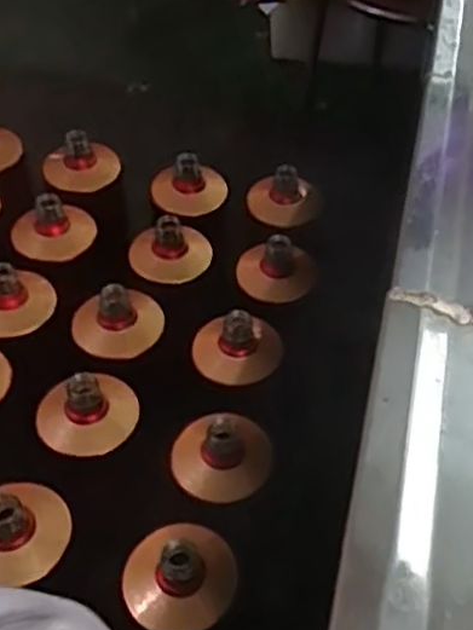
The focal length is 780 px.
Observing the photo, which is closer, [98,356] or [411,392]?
[411,392]

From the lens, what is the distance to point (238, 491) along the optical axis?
61.7 centimetres

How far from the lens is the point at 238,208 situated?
838mm

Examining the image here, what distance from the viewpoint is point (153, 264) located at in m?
0.771

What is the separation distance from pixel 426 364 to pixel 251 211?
1.354ft

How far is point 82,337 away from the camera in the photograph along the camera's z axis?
0.714 m

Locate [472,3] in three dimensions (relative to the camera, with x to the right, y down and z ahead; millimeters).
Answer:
(242, -321, 779)

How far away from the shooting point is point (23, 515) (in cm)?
56.8

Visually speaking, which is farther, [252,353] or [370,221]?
[370,221]

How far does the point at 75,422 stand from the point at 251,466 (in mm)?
144

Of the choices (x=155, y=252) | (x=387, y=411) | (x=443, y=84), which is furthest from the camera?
(x=155, y=252)

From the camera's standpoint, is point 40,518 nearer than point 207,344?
Yes

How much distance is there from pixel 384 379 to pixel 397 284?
0.072 metres

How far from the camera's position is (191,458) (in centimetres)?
63.4

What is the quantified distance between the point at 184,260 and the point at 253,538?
27.0 centimetres

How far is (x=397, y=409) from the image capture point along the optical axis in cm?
43.0

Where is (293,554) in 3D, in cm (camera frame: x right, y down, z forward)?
(5.3, 22.2, 73.4)

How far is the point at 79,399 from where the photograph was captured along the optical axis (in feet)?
2.041

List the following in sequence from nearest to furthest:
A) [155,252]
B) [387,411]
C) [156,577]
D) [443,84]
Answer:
[387,411], [156,577], [443,84], [155,252]

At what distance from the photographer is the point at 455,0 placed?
0.760 meters

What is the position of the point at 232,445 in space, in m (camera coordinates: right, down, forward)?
(-0.002, 0.100, 0.604)

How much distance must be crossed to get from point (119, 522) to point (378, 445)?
361 mm

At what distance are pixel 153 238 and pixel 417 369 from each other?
0.381 m
